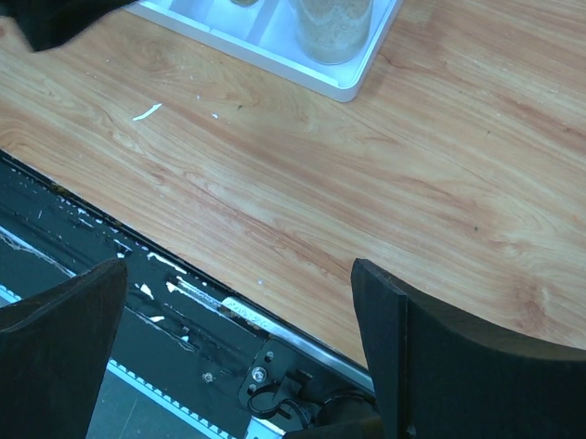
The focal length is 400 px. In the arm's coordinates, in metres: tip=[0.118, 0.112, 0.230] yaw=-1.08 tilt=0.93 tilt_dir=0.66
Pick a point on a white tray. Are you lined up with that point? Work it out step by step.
White tray: at (250, 32)
Spot straight below the gripper: (299, 246)
Gap right in the image ≈ -0.044 m
Gap up in the image ≈ 0.199 m
Image right, in the arm's axes = (cos(yaw), sin(yaw)) = (cos(-1.08), sin(-1.08)) = (0.471, -0.882)
Image up, in the arm's axes = (-sin(yaw), cos(yaw)) = (0.882, 0.471)
Move = gap right × image right + gap up × image up = -0.044 × (0.471, -0.882) + 0.199 × (0.882, 0.471) = (0.155, 0.133) m
Goal = tip + move = (0.118, 0.112) + (0.155, 0.133) = (0.273, 0.245) m
Distance to move = √(0.155² + 0.133²) = 0.204 m
Lined up (within 0.02 m)? 0.204 ≥ 0.02, so no
